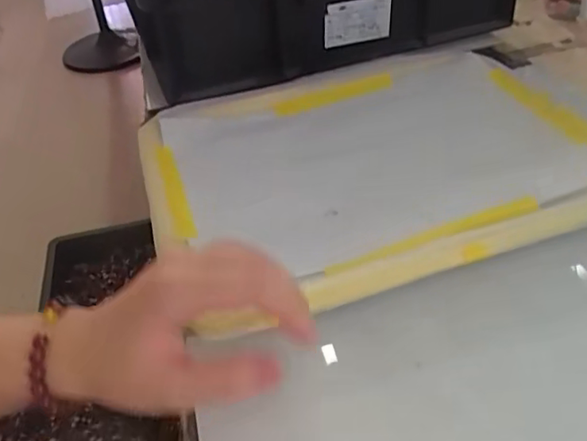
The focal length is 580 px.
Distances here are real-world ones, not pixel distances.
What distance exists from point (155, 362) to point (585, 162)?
1.107ft

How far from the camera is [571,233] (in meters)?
0.388

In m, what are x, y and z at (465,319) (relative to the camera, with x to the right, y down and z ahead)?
(0.101, 0.058, 0.350)

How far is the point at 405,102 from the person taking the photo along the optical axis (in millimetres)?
536

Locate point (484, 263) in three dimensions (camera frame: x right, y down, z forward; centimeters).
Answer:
(12.2, 2.7, 37.6)

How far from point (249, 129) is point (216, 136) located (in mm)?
33

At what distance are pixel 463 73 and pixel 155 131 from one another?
0.961 feet

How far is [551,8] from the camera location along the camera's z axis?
71.2 cm

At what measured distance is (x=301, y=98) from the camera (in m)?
0.546

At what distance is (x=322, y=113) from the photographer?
53.8 cm

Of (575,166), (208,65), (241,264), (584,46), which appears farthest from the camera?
(584,46)

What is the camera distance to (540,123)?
47.1 cm

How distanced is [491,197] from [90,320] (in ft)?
0.935

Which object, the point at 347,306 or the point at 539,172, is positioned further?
the point at 539,172

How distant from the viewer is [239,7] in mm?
503

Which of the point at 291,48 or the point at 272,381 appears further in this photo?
the point at 291,48

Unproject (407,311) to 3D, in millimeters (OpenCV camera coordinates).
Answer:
(68, 54, 354)

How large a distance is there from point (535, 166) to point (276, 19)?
261 millimetres

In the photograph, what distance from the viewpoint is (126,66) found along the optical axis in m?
2.358

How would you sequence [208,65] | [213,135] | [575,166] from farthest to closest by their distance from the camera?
[208,65] > [213,135] > [575,166]

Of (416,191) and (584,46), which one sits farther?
(584,46)

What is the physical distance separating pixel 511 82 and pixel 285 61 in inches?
8.42

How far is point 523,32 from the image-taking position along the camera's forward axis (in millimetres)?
678
